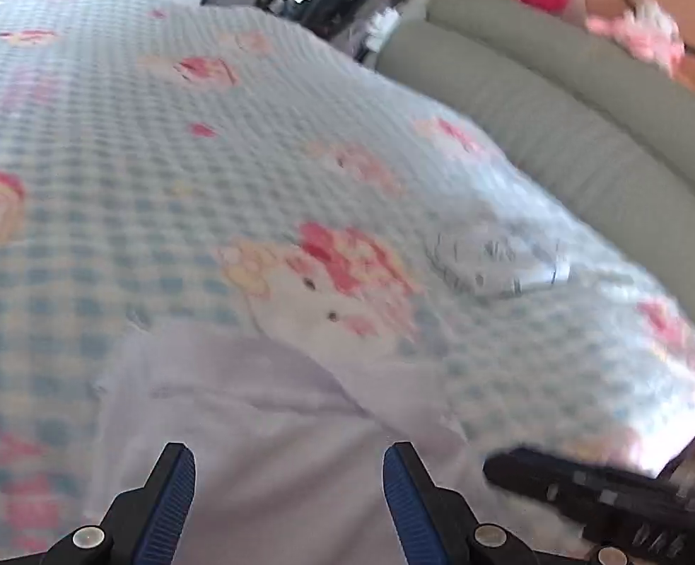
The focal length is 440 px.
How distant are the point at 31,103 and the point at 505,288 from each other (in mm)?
618

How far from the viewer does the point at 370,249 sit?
1.552ft

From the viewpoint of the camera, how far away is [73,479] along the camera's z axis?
5.99 inches

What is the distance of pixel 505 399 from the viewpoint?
333 mm

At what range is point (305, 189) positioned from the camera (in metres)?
0.51

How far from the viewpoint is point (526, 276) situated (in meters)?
0.51

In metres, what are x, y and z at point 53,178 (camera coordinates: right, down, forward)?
(-0.253, -0.102, 0.314)

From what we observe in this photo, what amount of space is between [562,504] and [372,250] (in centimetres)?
34.4

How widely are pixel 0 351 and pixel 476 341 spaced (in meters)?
0.38

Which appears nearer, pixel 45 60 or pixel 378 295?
pixel 378 295

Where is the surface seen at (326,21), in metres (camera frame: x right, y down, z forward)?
(-0.060, -1.358, 1.970)

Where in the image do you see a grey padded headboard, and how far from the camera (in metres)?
[614,112], 0.858 metres

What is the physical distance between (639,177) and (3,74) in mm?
1170

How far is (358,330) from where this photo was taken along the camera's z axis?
1.099ft

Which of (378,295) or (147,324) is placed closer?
(147,324)

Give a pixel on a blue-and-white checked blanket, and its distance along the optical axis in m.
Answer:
[98,105], 0.459 m

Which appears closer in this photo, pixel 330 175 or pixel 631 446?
pixel 631 446

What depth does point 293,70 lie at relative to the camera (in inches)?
36.19

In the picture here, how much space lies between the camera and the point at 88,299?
23.2 centimetres
